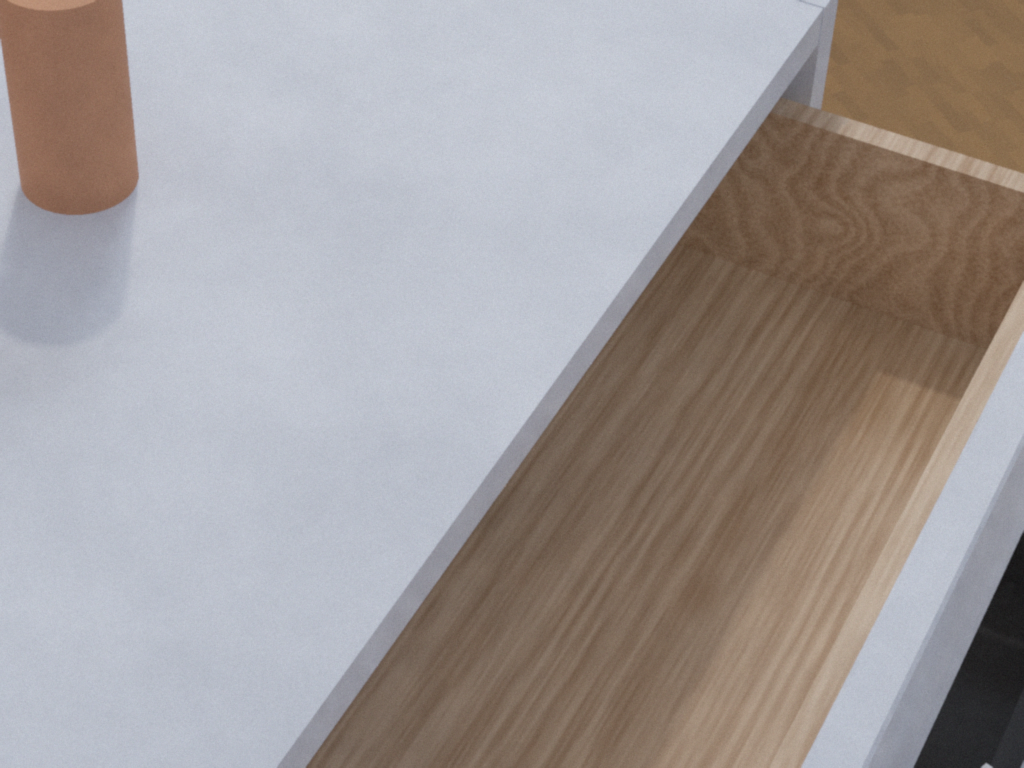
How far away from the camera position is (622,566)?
0.603 m

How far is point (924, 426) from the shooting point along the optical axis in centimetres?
64.5

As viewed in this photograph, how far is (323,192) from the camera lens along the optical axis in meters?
0.575

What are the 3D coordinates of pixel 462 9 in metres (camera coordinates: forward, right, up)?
(0.635, -0.014, 0.103)

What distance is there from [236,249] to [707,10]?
16.1 centimetres

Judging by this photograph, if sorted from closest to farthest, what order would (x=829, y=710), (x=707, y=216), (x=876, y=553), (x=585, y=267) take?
1. (x=829, y=710)
2. (x=585, y=267)
3. (x=876, y=553)
4. (x=707, y=216)

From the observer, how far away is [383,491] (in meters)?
0.501

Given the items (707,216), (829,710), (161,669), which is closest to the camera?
(161,669)

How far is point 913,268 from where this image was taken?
66.3 cm

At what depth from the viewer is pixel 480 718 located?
565mm

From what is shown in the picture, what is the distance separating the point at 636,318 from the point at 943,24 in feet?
7.648

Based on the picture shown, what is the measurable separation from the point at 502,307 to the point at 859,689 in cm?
12.7

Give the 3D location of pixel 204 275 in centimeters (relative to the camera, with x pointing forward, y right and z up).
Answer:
(55.1, -7.3, 2.6)

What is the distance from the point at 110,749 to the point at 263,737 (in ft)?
0.097

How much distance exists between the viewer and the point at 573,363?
0.537m

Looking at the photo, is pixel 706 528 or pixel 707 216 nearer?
pixel 706 528

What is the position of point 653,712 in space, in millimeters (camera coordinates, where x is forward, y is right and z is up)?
(568, 35, -81)

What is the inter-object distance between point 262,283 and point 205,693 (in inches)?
4.89

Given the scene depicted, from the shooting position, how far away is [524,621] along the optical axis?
588 mm

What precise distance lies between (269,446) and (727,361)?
191mm

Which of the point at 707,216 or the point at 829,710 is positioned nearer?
the point at 829,710

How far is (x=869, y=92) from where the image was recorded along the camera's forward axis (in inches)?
110.10

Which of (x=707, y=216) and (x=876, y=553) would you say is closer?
(x=876, y=553)
